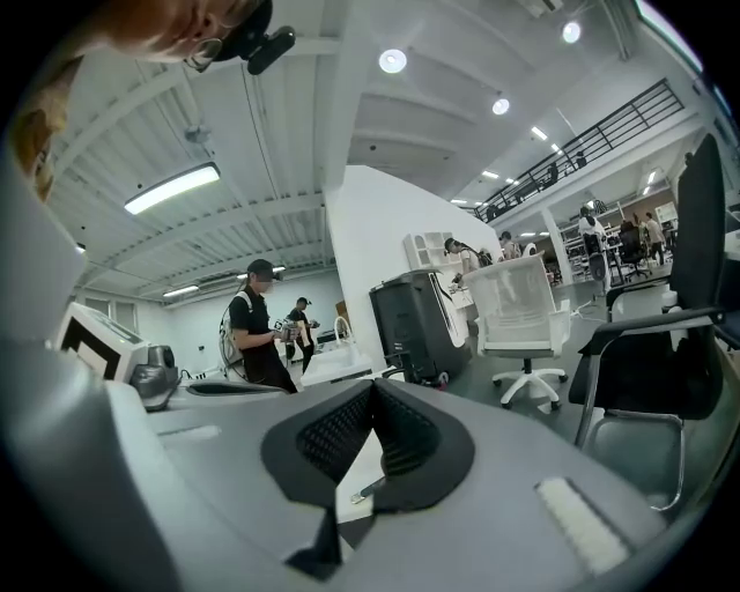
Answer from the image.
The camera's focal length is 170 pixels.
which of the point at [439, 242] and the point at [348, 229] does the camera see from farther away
the point at [439, 242]
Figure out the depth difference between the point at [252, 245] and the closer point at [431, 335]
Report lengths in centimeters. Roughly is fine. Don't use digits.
one hundred seventy-five centimetres
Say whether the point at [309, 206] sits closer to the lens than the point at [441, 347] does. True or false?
false
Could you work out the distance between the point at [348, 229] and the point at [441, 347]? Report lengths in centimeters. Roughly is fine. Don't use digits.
one hundred fifty-two centimetres
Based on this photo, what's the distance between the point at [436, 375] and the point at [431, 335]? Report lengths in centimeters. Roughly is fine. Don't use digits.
thirty-three centimetres
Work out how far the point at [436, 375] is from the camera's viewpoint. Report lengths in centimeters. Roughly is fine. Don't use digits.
one hundred thirty-one centimetres
